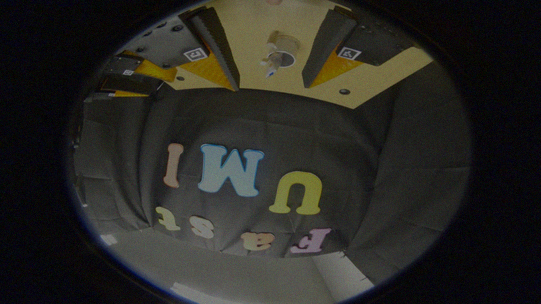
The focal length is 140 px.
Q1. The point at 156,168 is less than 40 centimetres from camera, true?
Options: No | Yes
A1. No

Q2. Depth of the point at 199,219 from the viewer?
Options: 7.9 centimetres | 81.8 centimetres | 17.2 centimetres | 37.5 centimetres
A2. 81.8 centimetres

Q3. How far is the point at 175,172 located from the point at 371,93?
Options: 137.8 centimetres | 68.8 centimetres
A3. 137.8 centimetres

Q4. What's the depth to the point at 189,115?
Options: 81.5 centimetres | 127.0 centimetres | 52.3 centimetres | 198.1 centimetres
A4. 81.5 centimetres

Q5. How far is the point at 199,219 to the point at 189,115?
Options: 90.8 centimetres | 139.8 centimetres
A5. 90.8 centimetres

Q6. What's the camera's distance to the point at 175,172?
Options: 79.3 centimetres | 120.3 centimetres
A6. 79.3 centimetres

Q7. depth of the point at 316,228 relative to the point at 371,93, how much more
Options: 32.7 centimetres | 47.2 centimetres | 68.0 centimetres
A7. 32.7 centimetres

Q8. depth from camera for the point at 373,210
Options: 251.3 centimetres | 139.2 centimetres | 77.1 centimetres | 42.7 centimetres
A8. 77.1 centimetres

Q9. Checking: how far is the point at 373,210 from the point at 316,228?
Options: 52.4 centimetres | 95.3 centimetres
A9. 52.4 centimetres

